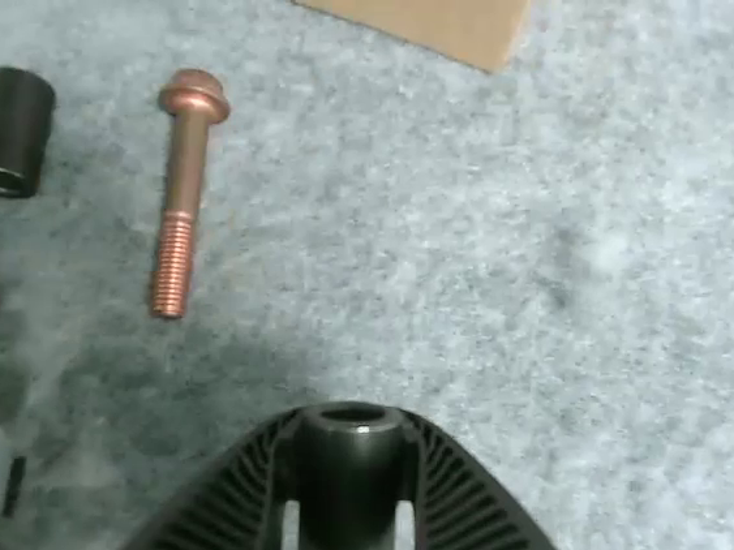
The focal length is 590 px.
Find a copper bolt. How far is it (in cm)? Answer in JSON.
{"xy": [193, 98], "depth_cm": 17.3}
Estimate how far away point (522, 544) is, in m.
0.086
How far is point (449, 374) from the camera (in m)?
0.166
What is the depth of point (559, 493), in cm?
15.8
